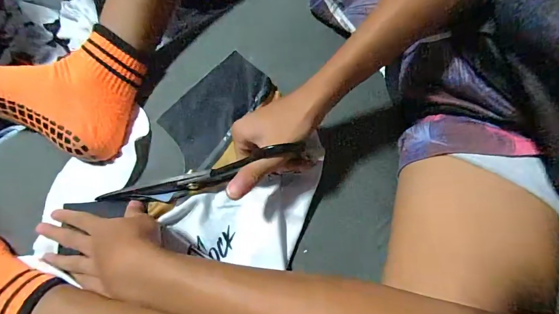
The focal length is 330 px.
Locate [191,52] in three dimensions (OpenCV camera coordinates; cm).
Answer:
(-11.3, -13.5, 42.2)

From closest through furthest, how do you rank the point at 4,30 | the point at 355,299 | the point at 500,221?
the point at 355,299, the point at 500,221, the point at 4,30

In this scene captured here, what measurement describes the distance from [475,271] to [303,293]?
0.608 feet

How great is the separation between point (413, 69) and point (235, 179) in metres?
0.24

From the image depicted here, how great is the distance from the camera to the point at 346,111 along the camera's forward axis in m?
0.40

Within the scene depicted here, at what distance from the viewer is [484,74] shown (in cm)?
32.8

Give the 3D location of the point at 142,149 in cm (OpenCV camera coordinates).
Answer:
(-15.8, -0.9, 37.5)

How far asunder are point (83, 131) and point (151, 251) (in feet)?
0.61

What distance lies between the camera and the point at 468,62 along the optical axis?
0.33 meters

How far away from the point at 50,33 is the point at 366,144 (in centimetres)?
84.7

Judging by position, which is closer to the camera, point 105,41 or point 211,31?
point 105,41

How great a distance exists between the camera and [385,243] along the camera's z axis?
1.185 feet

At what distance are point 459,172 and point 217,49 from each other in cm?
32.3

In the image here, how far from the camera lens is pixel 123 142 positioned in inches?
15.18

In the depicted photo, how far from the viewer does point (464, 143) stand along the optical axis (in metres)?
0.33

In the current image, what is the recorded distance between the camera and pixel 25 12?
87.2cm

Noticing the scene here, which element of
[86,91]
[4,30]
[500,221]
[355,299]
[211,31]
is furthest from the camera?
[4,30]

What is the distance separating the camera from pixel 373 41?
11.69 inches

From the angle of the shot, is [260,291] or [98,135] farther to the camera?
[98,135]

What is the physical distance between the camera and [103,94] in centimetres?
36.2

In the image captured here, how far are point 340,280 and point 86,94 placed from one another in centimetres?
32.3

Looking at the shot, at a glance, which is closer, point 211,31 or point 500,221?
point 500,221

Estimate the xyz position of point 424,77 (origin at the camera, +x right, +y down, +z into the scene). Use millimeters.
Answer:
(165, -90, 371)
